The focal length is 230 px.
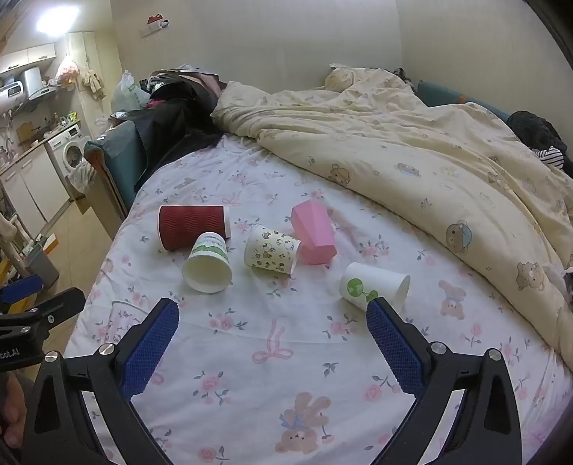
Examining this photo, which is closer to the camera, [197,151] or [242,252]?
[242,252]

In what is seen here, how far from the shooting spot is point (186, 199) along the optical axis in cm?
51.0

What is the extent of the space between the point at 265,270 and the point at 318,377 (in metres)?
0.184

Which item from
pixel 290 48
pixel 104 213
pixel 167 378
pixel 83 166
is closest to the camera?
pixel 167 378

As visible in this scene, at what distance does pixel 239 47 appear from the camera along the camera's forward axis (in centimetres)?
115.6

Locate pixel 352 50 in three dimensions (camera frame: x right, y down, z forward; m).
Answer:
(0.474, -1.236, 1.165)

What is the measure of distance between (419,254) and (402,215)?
95mm

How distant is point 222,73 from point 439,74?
1427 mm

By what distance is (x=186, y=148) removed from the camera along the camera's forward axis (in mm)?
786

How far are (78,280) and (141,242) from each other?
1.119m

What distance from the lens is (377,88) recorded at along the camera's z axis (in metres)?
0.960

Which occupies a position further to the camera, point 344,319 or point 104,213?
point 104,213

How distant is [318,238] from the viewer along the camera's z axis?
1.145 ft

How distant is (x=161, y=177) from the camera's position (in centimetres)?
59.5

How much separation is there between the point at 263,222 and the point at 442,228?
33.6cm

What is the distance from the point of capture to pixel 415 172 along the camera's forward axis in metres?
0.408

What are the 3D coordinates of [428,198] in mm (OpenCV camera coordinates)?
(250, -60, 350)

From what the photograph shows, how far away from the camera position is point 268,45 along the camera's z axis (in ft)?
3.813

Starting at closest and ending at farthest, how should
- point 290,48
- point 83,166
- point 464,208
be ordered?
point 464,208
point 83,166
point 290,48

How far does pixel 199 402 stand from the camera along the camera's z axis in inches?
8.02

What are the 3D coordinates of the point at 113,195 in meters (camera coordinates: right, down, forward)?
(-0.463, -0.101, 0.489)

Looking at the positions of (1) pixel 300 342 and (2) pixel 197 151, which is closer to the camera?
(1) pixel 300 342

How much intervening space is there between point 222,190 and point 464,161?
2.056 ft
